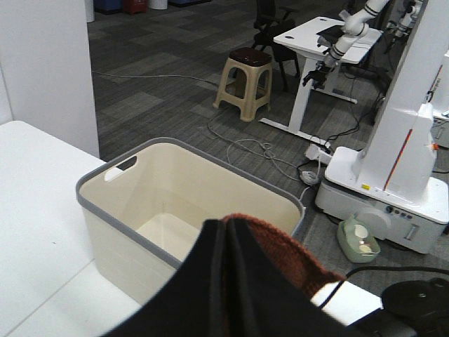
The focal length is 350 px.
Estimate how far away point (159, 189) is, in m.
0.817
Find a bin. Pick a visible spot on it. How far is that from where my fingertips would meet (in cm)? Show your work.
Where the fingertips would meet: at (222, 244), depth ≈ 12.1 cm
Bin: at (145, 210), depth ≈ 80.3 cm
Ahead = object depth - fingertip depth = 80.3 - 12.1 = 68.2 cm
Right of the fingertips ≈ -18.0 cm
Down from the fingertips ≈ 10.0 cm
Straight-line distance = √(ahead² + right² + down²) = √(68.2² + (-18.0)² + 10.0²) = 71.2 cm
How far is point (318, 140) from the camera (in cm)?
264.7
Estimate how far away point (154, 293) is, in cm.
59.3
